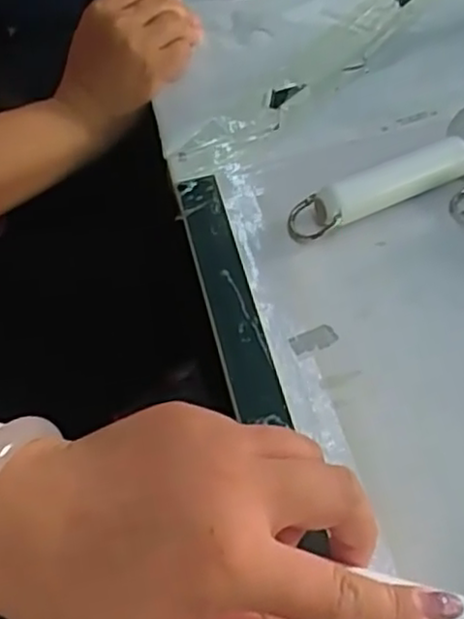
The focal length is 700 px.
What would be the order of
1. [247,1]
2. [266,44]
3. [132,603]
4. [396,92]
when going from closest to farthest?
1. [132,603]
2. [396,92]
3. [266,44]
4. [247,1]

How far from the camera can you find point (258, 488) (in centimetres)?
22.7

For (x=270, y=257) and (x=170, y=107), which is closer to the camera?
(x=270, y=257)

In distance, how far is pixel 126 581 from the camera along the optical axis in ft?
0.700

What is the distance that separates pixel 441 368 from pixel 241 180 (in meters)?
0.176

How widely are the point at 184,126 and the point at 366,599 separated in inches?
13.40

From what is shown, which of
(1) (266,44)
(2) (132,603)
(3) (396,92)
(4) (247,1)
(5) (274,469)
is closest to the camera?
(2) (132,603)

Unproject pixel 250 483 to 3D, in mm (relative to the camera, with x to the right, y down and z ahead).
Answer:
(6, 56, 227)

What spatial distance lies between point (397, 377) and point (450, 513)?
0.227ft

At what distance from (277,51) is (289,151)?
11.6 centimetres

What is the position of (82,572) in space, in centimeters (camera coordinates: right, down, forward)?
(-4.5, 7.9, 21.5)

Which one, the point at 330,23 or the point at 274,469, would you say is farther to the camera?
the point at 330,23

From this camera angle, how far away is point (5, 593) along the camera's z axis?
219mm

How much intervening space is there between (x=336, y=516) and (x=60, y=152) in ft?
1.126

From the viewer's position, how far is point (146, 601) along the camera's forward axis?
213mm

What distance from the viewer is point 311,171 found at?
0.438m

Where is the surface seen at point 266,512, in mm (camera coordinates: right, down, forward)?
(11, 64, 223)

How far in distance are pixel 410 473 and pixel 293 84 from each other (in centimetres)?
30.8

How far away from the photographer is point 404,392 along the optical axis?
1.082ft

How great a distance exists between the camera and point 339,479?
0.793ft

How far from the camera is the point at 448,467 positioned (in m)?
0.303

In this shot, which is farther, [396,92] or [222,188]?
[396,92]

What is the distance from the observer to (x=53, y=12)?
121.0 centimetres
